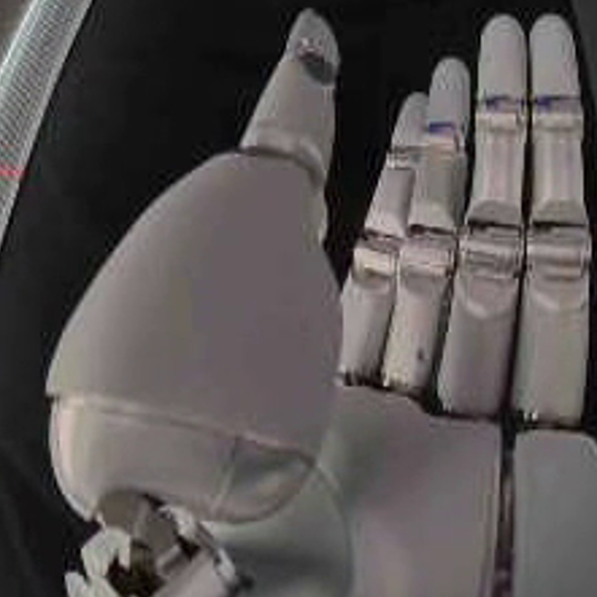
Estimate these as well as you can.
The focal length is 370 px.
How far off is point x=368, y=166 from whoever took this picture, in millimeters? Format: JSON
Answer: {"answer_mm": 731}
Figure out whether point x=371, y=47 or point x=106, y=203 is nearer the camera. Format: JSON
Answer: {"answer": "point x=371, y=47"}
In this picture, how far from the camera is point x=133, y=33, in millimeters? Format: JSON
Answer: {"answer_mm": 1132}
